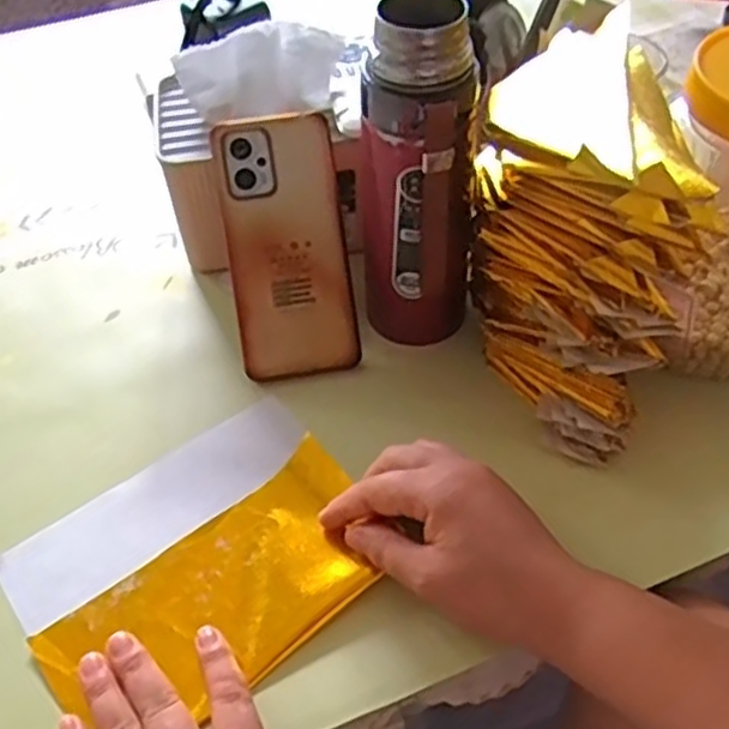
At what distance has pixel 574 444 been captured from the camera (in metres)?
0.480

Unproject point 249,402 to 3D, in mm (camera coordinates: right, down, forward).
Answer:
(-73, 24, 525)

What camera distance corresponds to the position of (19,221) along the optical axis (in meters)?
0.651

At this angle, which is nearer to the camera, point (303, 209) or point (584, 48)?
point (584, 48)

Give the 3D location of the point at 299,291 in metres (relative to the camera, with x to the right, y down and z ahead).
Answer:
(-0.042, -0.046, 0.527)

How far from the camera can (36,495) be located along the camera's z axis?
485mm

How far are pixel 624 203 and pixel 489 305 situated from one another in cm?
15.3

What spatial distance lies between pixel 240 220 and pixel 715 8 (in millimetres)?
565

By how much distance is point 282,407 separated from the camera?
0.524 meters

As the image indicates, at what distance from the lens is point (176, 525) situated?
0.472 metres

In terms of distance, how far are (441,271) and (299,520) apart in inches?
6.62

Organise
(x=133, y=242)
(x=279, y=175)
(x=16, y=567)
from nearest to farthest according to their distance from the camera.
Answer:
(x=16, y=567)
(x=279, y=175)
(x=133, y=242)

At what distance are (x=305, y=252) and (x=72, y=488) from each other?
0.661 ft

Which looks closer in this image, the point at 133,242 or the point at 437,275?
the point at 437,275

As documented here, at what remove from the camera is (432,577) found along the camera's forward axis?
0.390m

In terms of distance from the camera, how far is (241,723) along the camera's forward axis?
375mm

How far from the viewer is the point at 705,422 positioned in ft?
1.636

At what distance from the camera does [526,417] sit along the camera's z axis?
49.8 cm

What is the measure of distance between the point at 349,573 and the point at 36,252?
0.368 meters

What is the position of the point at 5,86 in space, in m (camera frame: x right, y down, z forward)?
(-0.343, -0.265, 0.789)

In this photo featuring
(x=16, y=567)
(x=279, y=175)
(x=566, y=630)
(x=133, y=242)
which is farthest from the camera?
(x=133, y=242)

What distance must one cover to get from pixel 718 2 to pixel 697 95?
1.549ft

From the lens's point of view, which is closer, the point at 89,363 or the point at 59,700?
the point at 59,700
